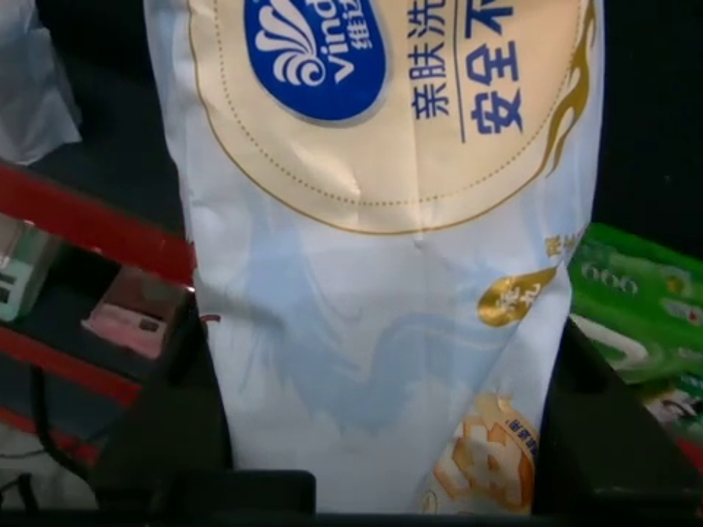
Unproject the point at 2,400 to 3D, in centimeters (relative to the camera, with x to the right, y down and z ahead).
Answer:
(-71.3, 27.9, 94.6)

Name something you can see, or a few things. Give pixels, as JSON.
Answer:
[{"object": "tall white bag", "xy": [374, 220]}]

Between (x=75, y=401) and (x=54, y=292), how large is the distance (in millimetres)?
369

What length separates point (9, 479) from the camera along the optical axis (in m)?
0.977

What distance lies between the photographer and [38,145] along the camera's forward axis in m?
0.354

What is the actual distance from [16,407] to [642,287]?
1.117 m

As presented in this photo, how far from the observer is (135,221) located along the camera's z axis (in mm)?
346

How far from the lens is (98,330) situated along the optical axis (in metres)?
0.671

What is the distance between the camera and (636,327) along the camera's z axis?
10.79 inches

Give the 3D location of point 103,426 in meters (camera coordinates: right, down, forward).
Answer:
(-0.505, 0.332, 0.953)

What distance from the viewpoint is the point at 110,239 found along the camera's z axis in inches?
14.01

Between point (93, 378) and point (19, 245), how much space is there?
8.56 inches

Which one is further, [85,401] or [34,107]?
[85,401]

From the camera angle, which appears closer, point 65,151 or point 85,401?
point 65,151

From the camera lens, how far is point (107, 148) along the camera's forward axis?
375 millimetres

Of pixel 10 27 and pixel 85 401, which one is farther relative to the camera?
pixel 85 401

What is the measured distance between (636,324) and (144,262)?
0.326m

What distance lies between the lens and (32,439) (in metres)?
1.015
